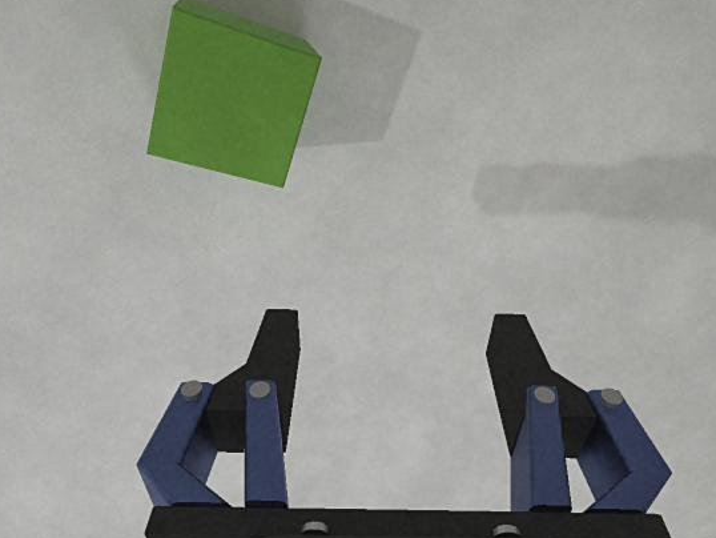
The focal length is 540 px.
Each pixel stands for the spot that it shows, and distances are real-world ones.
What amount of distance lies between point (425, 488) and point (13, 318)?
255mm

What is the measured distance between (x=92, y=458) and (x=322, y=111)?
0.21 m

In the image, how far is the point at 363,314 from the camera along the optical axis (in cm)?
27.0

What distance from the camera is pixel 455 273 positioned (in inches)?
10.58

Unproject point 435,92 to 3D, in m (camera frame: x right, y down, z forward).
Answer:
(0.032, -0.073, 0.221)

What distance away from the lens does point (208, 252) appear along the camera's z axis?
235 mm

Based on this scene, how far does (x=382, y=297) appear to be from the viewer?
267 millimetres

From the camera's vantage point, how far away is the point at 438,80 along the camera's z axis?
218 millimetres

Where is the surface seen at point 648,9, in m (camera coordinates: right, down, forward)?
(0.122, -0.108, 0.222)

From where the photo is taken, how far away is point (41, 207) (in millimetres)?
211

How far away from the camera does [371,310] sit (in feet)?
0.88

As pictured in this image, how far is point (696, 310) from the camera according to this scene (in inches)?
12.59

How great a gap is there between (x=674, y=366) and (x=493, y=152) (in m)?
0.21
